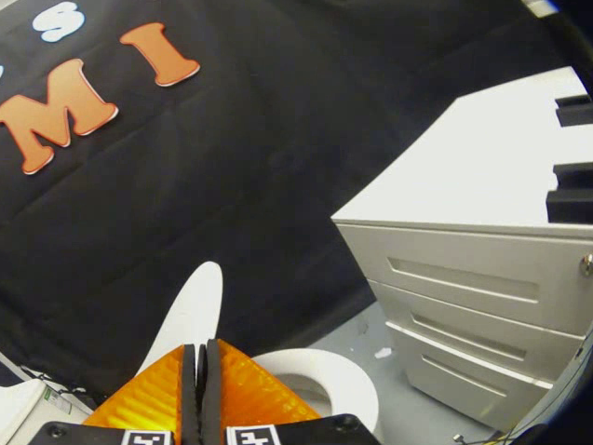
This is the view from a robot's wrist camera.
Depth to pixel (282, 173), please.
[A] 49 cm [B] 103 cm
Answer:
[B]
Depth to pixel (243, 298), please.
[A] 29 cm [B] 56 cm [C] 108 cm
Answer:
[C]
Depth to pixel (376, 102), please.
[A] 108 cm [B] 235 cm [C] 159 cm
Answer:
[A]
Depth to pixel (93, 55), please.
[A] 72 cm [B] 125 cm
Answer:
[A]
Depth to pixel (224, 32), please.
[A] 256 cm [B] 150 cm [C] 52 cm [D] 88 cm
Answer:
[D]
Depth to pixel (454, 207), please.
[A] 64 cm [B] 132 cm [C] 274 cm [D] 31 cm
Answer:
[D]
